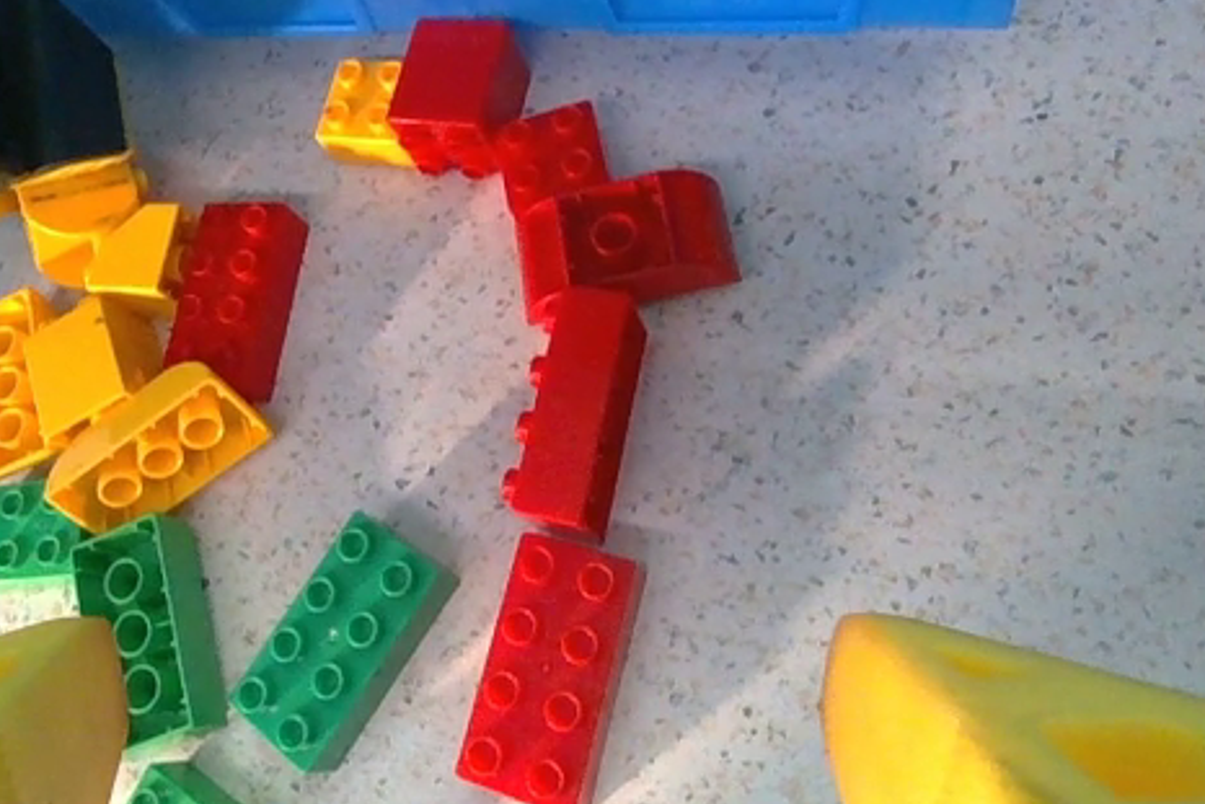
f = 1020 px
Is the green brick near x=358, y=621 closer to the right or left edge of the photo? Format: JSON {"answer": "left"}
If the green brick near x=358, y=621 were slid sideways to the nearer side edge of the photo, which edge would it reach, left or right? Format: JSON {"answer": "left"}
